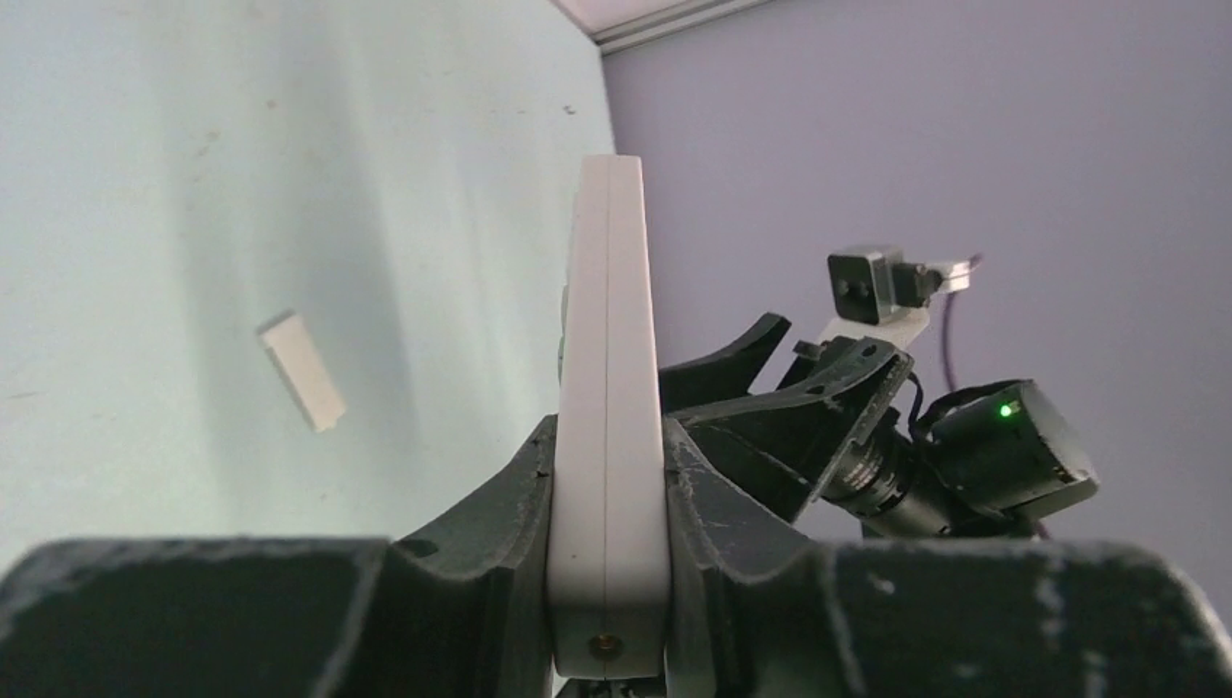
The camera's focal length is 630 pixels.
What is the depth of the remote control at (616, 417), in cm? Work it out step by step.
Real span ≈ 1.9 cm
Endpoints: (557, 417), (660, 417)
Span in pixels = 660 - 557 = 103 px
Depth = focal length · real span / span in pixels = 630 · 1.9 / 103 = 11.6 cm
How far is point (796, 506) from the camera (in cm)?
28.5
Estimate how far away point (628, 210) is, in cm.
17.2
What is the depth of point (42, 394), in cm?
22.9
